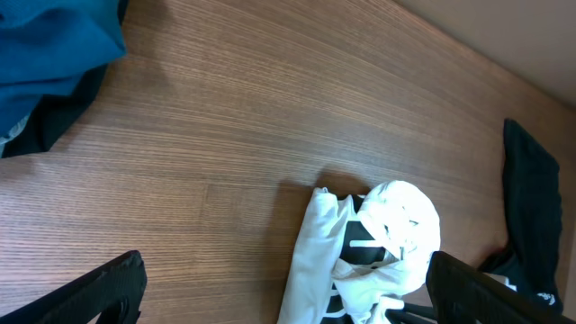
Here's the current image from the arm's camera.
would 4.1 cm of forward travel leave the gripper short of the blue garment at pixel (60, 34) Yes
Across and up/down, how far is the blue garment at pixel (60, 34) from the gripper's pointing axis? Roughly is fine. You'd move 0.12 m to the left and 0.07 m up.
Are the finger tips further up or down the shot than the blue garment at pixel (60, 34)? The finger tips are further down in the shot.
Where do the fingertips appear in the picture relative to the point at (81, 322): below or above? In the picture, the fingertips are above the point at (81, 322).
